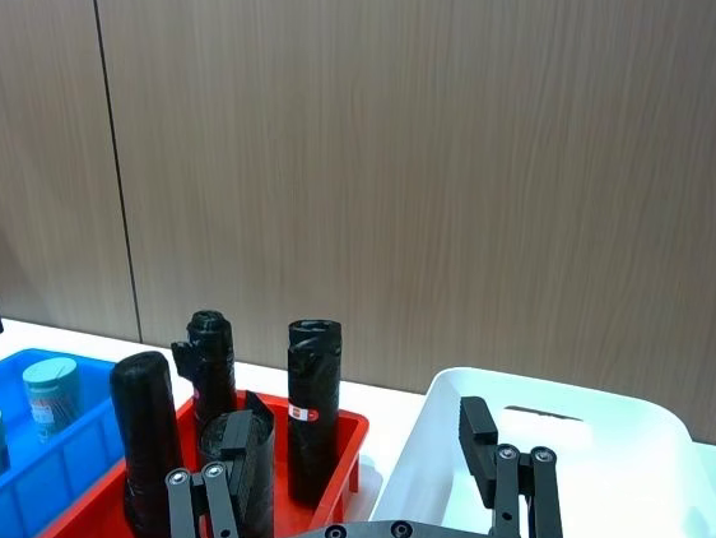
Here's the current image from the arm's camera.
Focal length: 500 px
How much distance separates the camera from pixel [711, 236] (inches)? Close to 19.2 inches.
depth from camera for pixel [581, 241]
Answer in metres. 0.524 metres.
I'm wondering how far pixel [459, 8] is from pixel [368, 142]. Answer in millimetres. I get 160 millimetres.
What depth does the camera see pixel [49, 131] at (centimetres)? Somewhere near 67.3 centimetres.
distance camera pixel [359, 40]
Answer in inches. The camera is 20.7 inches from pixel [359, 40].
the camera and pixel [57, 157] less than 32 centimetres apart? No
